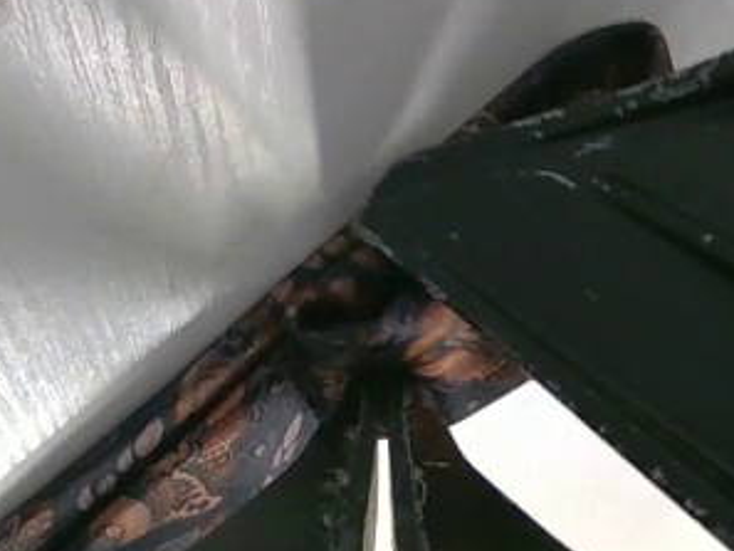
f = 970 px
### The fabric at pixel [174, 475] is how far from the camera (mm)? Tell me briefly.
143 millimeters, roughly.

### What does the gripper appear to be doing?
It seems to be gripping or pinching a piece of patterned fabric, though the larger goal isn't clear.

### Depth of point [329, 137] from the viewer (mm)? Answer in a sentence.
I'd say 135 millimeters.

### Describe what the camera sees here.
A dark fabric with an orange and pale leafy, paisley-like pattern is bunched up near the middle of the view. A shiny silver-grey surface fills the upper left, and a large dark, scuffed piece with worn edges comes in from the right. Dark gripper parts are at the bottom, and a plain white area shows at the lower right.

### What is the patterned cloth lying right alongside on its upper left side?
It is right next to a shiny silver-grey surface.

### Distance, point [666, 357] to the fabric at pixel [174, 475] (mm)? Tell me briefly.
approx 76 millimeters

